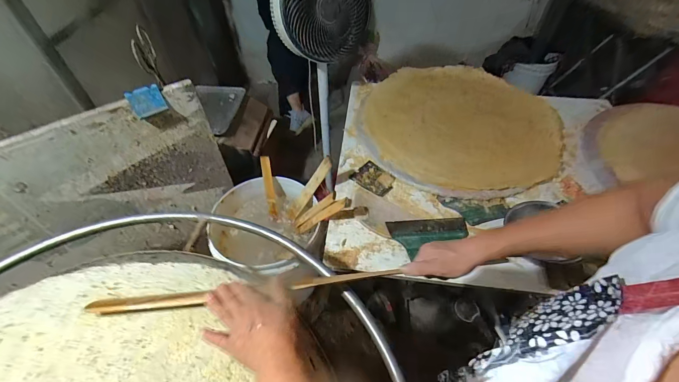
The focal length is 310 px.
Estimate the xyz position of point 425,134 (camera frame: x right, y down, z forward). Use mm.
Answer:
(275, -181, 1000)

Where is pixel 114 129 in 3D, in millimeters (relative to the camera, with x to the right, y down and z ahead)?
(-486, -132, 673)

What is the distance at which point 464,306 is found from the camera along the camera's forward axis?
1105 millimetres

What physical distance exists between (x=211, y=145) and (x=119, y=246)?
0.351 m

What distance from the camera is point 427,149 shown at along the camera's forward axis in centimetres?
94.8

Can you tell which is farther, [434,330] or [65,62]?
[434,330]

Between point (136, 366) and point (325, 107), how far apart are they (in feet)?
3.283

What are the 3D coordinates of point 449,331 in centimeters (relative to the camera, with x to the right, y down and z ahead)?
(43.1, 54.9, 121.9)

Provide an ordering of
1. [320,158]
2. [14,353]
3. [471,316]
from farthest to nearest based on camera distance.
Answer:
1. [320,158]
2. [471,316]
3. [14,353]

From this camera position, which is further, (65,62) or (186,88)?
(65,62)

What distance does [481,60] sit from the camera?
2115 mm

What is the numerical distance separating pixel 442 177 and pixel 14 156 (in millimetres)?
954

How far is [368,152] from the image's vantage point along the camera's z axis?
944 millimetres

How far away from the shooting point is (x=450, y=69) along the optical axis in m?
1.175

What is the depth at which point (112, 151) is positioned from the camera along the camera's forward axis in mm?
694

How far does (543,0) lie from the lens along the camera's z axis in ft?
5.913

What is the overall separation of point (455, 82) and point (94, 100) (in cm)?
119.2

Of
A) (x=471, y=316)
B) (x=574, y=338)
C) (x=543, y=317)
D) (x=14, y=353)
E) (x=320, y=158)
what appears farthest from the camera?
(x=320, y=158)

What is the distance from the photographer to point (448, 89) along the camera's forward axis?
1.114 m

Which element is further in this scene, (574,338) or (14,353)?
(14,353)

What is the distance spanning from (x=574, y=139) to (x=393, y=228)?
0.703m

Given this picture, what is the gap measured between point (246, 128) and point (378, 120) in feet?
1.956

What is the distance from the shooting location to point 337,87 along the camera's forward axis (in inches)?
90.80
